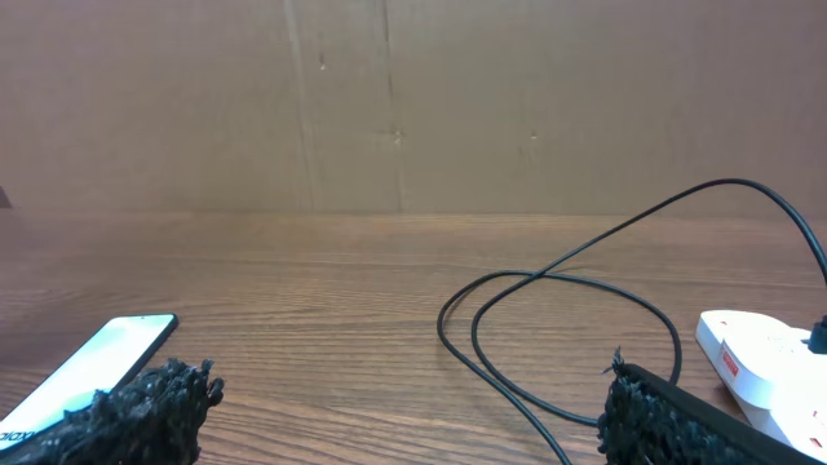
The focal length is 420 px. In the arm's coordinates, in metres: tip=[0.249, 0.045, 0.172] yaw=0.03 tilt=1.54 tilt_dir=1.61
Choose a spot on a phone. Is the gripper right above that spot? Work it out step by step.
Phone: at (110, 359)
Where the gripper would land: below the image
Offset right in the image ≈ -0.295 m
Offset up in the image ≈ 0.220 m
Image right, in the arm's axes = (cos(yaw), sin(yaw)) = (cos(0.03), sin(0.03)) = (1.000, 0.030)
Image up, in the arm's axes = (-sin(yaw), cos(yaw)) = (-0.030, 1.000)
Move = offset right × image right + offset up × image up = -0.295 × (1.000, 0.030) + 0.220 × (-0.030, 1.000) = (-0.302, 0.211) m
Target = tip + move = (0.249, 0.045) + (-0.302, 0.211) = (-0.053, 0.256) m
Distance to move = √((-0.302)² + 0.211²) = 0.368 m
Lined up (within 0.02 m)? 0.368 ≥ 0.02, so no
